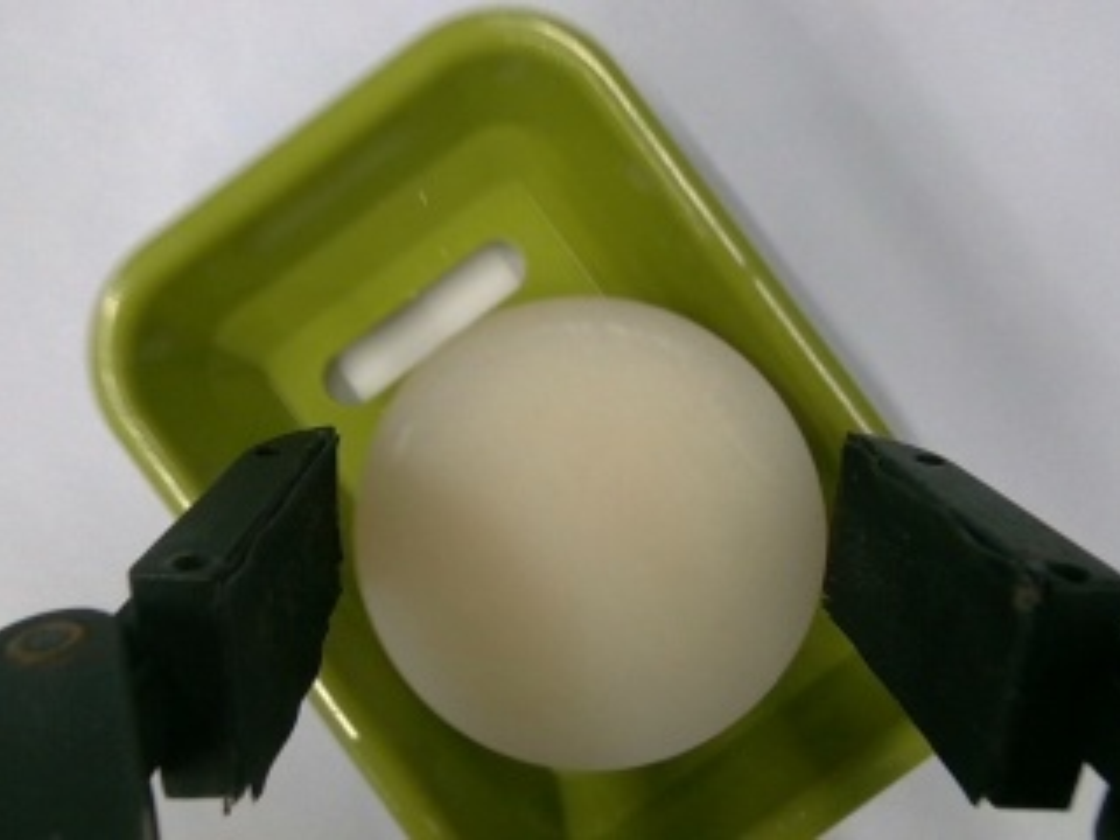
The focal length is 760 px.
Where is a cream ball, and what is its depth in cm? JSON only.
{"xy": [586, 533], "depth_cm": 9.8}
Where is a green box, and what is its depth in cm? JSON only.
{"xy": [180, 376], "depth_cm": 12.1}
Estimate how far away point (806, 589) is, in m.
0.087
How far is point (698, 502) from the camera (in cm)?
9.7
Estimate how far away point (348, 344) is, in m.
0.137
